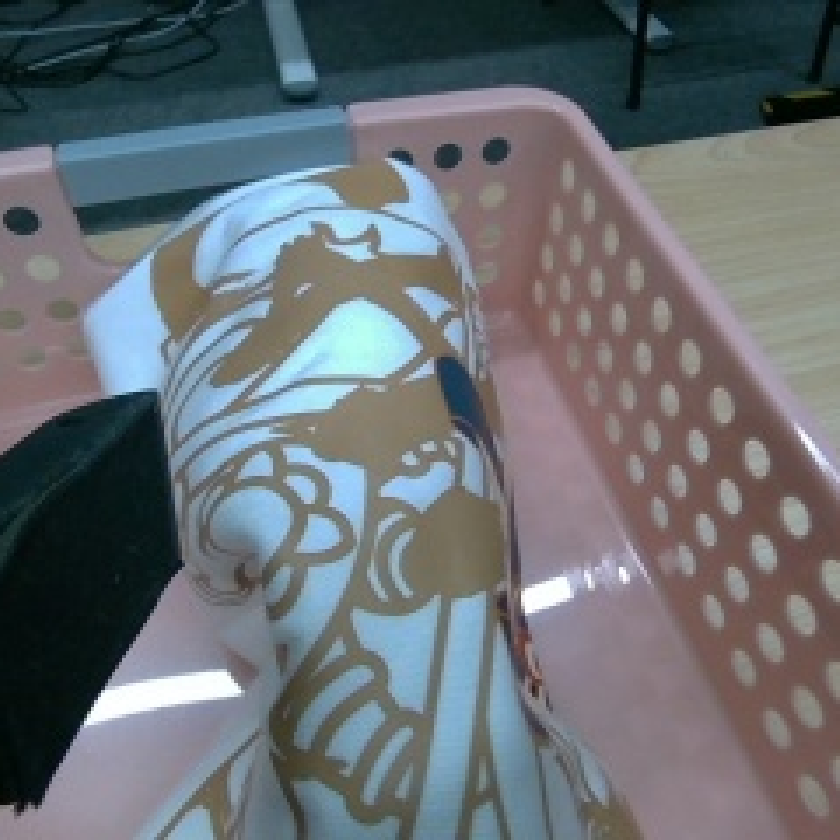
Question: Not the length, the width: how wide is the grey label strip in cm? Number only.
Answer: 1.8

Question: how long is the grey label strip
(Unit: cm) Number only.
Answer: 7.6

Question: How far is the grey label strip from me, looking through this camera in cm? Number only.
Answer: 20.6

